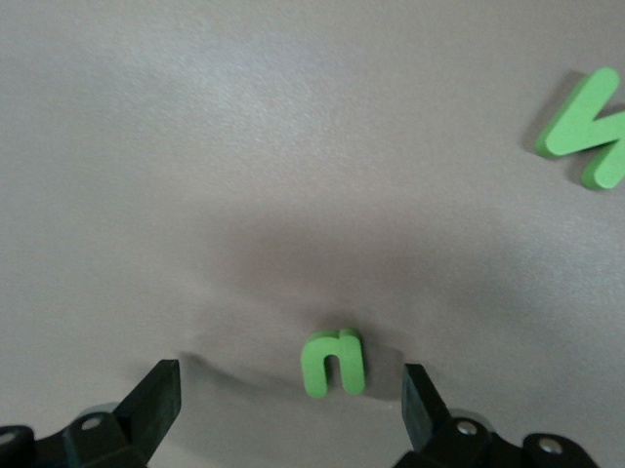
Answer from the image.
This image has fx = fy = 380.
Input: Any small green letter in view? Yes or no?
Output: Yes
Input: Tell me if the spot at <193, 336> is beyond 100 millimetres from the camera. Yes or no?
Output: Yes
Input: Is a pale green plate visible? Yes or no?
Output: No
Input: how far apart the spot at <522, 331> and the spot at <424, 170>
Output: About 73 millimetres
